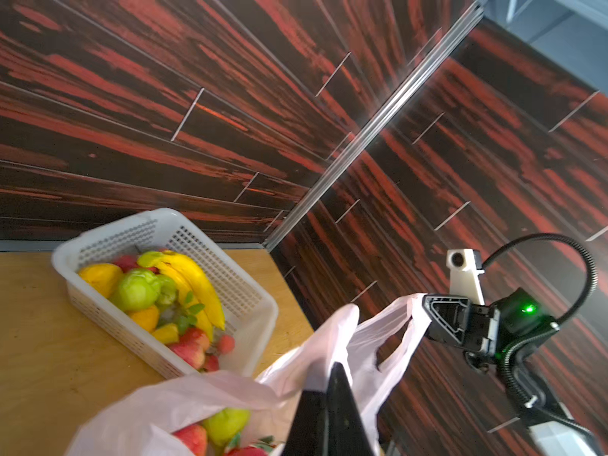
Query: Tell me the distance from the camera to the spot at (x=504, y=98). Give it in inches. Number only.
Result: 24.7
Query: Tell me the distance from the camera to the spot at (x=285, y=269). Give it in inches. Number only.
Result: 38.5
Query: Tell me the distance from the camera to the spot at (x=101, y=87). Give it in inches. Number only.
Result: 14.9
